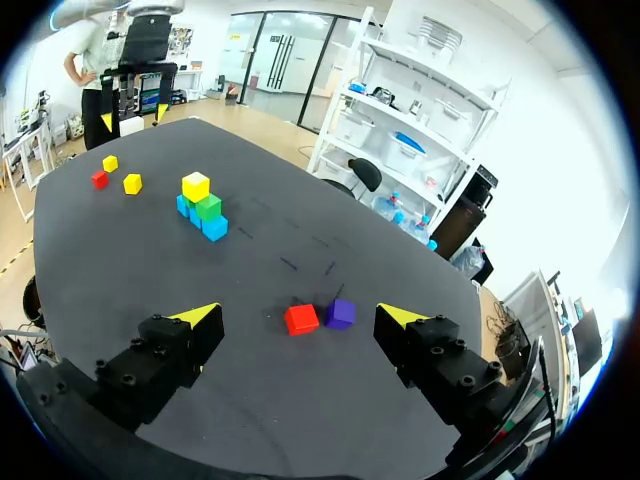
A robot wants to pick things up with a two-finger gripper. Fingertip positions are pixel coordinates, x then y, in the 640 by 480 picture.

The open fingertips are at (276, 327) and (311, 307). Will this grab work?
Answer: Yes

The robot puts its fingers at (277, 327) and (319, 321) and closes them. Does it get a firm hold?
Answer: Yes

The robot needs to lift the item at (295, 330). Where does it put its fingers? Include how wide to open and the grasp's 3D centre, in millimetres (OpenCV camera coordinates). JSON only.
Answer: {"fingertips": [[293, 302], [304, 345]], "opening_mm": 61, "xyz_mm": [-9, 116, 253]}

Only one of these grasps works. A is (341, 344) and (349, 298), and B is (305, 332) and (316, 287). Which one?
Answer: A

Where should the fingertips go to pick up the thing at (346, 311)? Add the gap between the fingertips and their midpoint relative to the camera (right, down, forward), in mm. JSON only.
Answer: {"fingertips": [[329, 340], [338, 296]], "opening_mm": 74, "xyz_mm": [39, 117, 274]}

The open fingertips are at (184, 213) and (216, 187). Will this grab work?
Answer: Yes

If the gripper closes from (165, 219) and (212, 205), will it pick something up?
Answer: No

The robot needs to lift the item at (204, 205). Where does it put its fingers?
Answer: [[182, 188], [224, 207]]

